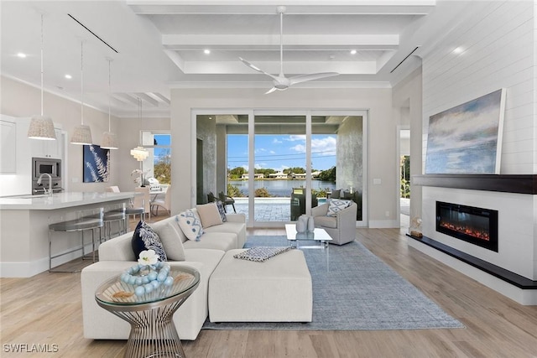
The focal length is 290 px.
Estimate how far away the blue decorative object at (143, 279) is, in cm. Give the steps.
Edges: (121, 284), (169, 266)
Actual size: about 29.1 cm
Size in the image = sqrt((169 - 121)^2 + (284 - 266)^2) = 51 px
Distance = focal length * actual size / size in the image = 290 * 29.1 / 51 = 165.5 cm
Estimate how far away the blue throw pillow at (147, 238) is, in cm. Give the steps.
Edges: (138, 222), (138, 258)
Actual size: about 29.4 cm
Size in the image = 258 - 222 = 36 px
Distance = focal length * actual size / size in the image = 290 * 29.4 / 36 = 236.8 cm
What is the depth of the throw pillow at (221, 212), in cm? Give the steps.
Edges: (217, 199), (226, 221)
Actual size: about 38.0 cm
Size in the image = sqrt((226 - 217)^2 + (221 - 199)^2) = 24 px
Distance = focal length * actual size / size in the image = 290 * 38.0 / 24 = 459.2 cm
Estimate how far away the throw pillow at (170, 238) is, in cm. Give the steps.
Edges: (161, 221), (180, 261)
Actual size: about 38.2 cm
Size in the image = sqrt((180 - 161)^2 + (261 - 221)^2) = 44 px
Distance = focal length * actual size / size in the image = 290 * 38.2 / 44 = 251.8 cm
